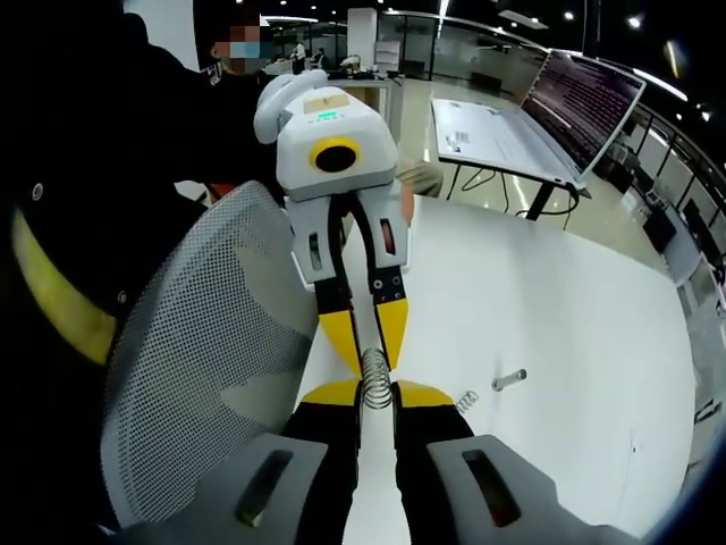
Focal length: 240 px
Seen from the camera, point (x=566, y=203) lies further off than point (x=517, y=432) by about 170 centimetres.
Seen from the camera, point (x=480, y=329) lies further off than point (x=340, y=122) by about 19 centimetres.
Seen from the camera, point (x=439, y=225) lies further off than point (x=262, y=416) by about 17 centimetres.
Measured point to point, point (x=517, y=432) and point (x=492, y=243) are 30 centimetres apart.
